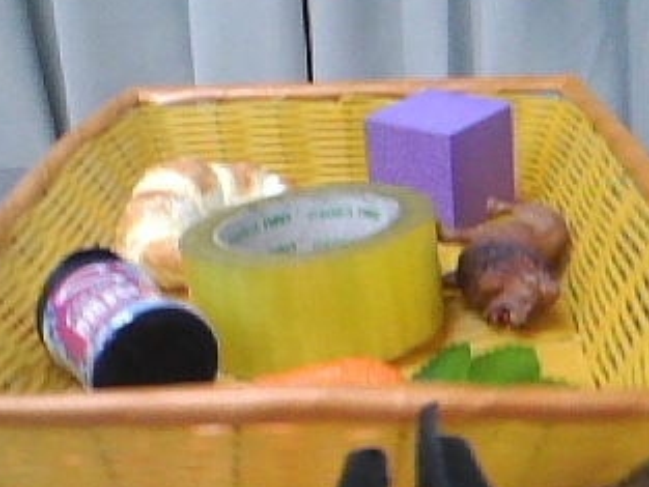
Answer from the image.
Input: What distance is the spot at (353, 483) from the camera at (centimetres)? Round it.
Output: Maybe 10 centimeters.
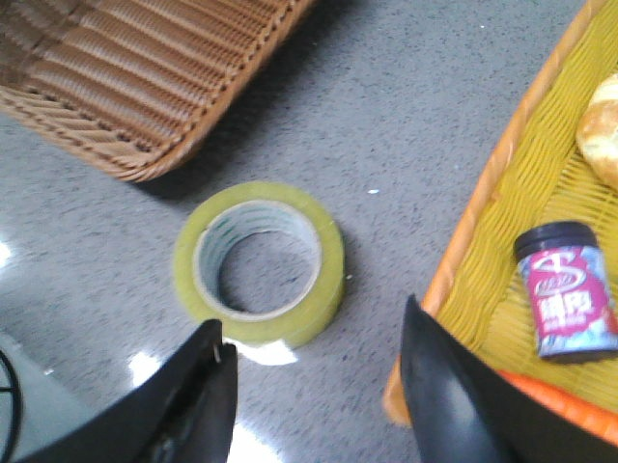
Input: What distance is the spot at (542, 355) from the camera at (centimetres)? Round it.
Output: Maybe 28 centimeters.
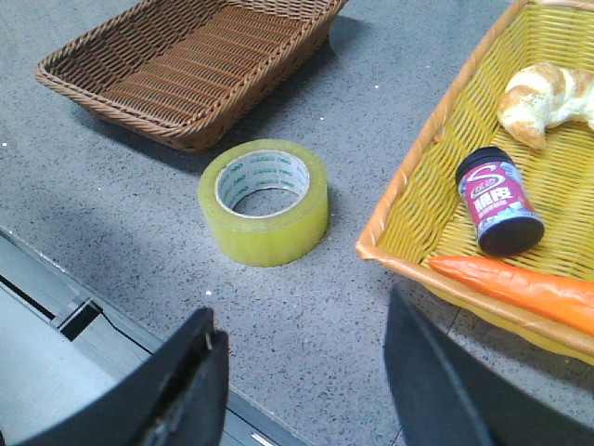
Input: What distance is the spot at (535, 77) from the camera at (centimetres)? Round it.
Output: Maybe 43 centimeters.
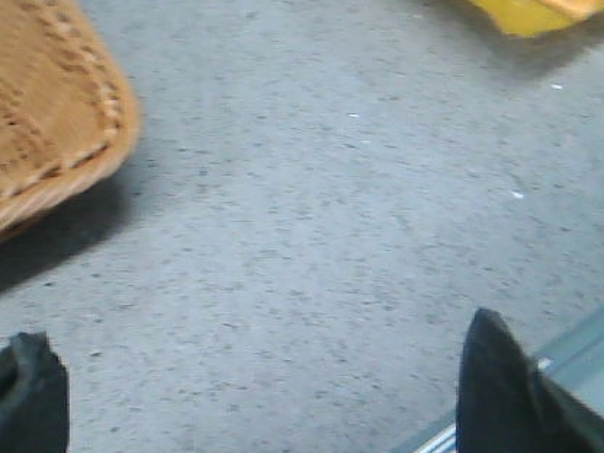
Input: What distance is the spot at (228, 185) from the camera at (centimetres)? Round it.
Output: Maybe 35 centimeters.
